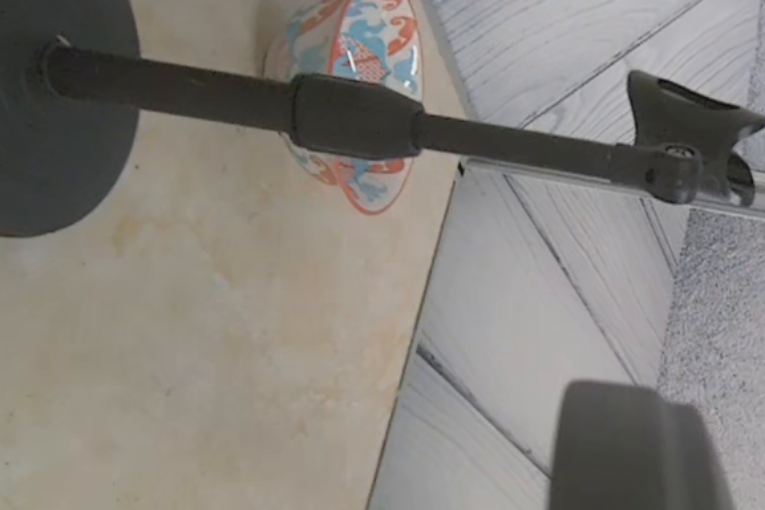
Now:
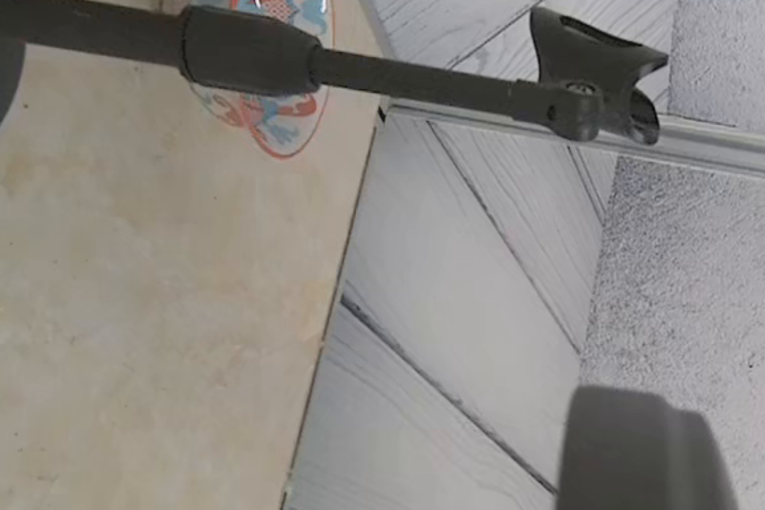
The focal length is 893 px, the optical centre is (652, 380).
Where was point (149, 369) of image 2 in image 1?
[236, 420]
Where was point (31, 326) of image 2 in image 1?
[130, 378]
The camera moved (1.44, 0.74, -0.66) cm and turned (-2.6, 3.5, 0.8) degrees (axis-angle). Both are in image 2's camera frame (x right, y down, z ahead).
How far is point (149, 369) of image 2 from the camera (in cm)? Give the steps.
Match in image 1: (236, 420)
Lens distortion: small
Without the rotation = (236, 420) rotated by (2.6, -3.5, -0.8) degrees = (168, 386)
Shift in x = 168 - 149 = 19 px
Pixels from centre = 168 - 652 = -484 px
Depth = (focal length * move right - pixels from centre * move ahead) / shift = (893 * 1.44 - (-484) * (-0.66)) / 19 = (1285.92 - 319.44) / 19 = 966.48 / 19 = 50.9 cm
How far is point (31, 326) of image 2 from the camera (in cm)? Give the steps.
Match in image 1: (130, 378)
Lens distortion: small
Without the rotation = (130, 378) rotated by (2.6, -3.5, -0.8) degrees = (53, 345)
Shift in x = 53 - 31 = 22 px
Pixels from centre = 53 - 652 = -599 px
Depth = (focal length * move right - pixels from centre * move ahead) / shift = (893 * 1.44 - (-599) * (-0.66)) / 22 = (1285.92 - 395.34) / 22 = 890.58 / 22 = 40.5 cm
